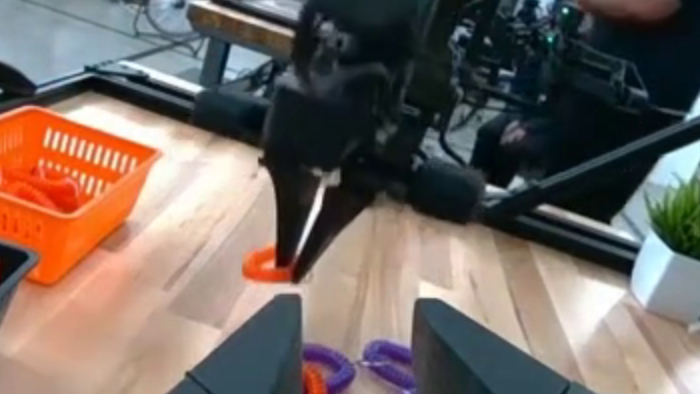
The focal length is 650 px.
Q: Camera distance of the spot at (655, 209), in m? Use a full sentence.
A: The distance from the camera to the spot at (655, 209) is 0.684 m.
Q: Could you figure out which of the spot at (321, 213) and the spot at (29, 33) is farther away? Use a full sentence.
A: Comparing the spot at (29, 33) and the spot at (321, 213), the more distant object is the spot at (29, 33).
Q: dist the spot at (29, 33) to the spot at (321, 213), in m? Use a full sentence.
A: The spot at (29, 33) and the spot at (321, 213) sit about 3.800 m from each other.
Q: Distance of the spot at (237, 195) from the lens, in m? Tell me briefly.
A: The depth of the spot at (237, 195) is 0.614 m.
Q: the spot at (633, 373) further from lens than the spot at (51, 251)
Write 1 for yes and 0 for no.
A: 1
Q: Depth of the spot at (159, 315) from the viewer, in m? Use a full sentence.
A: Measured from the camera, the spot at (159, 315) is 0.394 m away.
